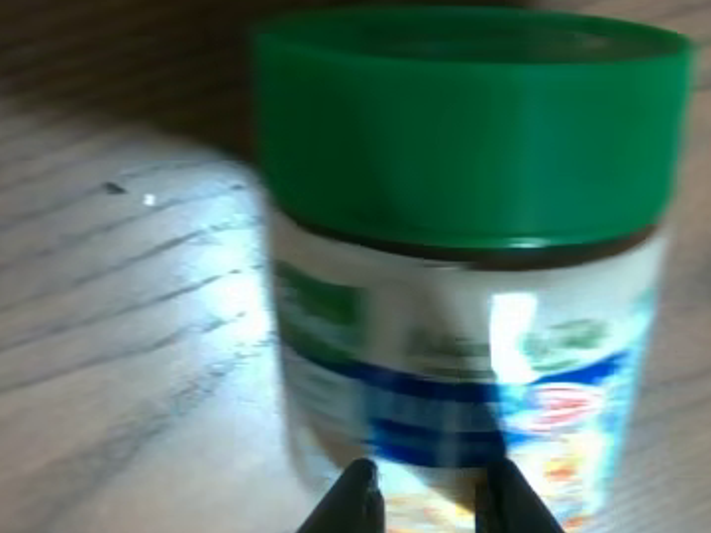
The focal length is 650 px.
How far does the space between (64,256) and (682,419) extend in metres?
0.178

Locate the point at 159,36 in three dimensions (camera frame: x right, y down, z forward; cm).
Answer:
(-3.5, -4.2, 12.2)

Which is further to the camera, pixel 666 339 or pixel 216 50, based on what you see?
pixel 666 339

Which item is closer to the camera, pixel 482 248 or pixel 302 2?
pixel 482 248

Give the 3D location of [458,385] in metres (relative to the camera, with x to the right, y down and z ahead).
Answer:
(0.015, 0.017, 0.093)

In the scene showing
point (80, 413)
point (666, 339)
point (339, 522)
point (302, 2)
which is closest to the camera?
point (339, 522)

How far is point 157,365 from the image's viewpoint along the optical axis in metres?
0.152

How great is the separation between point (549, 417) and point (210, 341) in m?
0.084

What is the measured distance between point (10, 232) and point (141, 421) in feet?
0.172

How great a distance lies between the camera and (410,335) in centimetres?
9.2

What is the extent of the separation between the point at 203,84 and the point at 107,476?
9.9 cm

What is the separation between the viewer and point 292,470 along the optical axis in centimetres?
17.3

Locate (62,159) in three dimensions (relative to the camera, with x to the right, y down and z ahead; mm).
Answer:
(-55, -20, 129)

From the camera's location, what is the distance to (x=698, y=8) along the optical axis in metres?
0.135

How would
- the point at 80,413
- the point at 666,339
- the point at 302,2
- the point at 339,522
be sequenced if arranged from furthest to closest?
the point at 666,339 → the point at 80,413 → the point at 302,2 → the point at 339,522

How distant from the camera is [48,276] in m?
0.139

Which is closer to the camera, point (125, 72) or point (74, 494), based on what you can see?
point (125, 72)

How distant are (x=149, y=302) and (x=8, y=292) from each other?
0.088 feet

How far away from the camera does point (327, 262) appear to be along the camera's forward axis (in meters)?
0.095

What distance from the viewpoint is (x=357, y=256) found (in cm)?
9.2

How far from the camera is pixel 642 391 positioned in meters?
0.184

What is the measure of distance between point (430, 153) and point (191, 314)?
3.26 inches

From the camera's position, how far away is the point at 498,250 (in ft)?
0.283
